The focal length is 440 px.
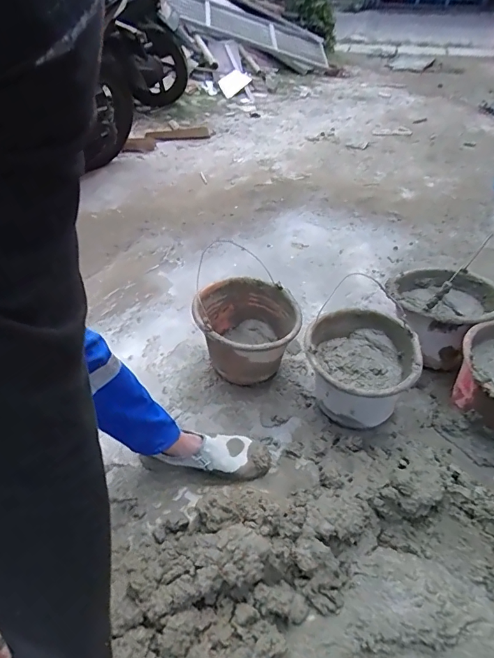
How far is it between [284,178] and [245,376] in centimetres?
145.2

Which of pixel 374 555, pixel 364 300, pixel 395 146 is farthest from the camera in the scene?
pixel 395 146

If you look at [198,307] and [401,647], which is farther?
[198,307]

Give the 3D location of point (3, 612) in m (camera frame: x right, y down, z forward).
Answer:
(-0.157, 0.183, 0.280)

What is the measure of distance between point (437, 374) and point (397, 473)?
419 mm

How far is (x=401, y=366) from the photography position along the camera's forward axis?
1032mm

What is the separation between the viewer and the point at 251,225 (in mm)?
1890

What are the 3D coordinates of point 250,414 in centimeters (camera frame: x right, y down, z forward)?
(0.9, 22.4, 113.8)

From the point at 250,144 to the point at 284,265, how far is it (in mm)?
1346

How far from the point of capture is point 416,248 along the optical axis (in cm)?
177.8

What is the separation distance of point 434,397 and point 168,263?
3.560 ft

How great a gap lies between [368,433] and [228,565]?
479 mm

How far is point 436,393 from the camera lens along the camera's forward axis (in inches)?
45.66

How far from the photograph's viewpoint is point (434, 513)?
2.835ft

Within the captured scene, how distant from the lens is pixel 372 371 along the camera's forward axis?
103.0 cm

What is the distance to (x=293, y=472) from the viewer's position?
38.23 inches

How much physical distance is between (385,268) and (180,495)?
116.6 cm

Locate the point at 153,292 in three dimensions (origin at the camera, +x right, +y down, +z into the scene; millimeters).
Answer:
(-336, -129, 1562)

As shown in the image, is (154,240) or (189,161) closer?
(154,240)

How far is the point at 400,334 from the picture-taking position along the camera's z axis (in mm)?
1045

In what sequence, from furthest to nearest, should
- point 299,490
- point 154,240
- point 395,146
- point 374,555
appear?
1. point 395,146
2. point 154,240
3. point 299,490
4. point 374,555

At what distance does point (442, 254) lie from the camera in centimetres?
180.6

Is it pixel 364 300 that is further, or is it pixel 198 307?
pixel 364 300
